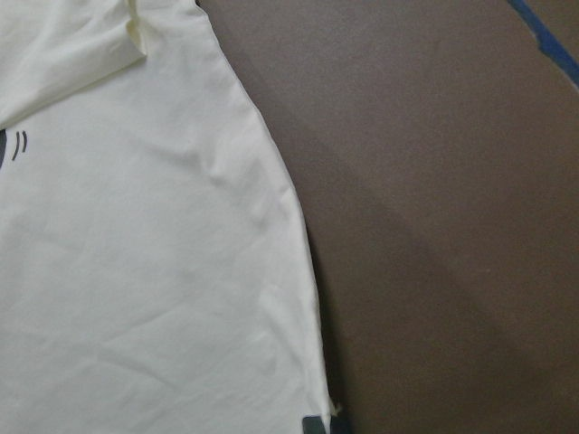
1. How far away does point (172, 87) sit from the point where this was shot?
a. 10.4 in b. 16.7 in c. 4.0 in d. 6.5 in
a
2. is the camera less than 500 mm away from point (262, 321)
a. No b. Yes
b
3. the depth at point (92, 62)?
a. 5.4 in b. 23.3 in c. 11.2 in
c
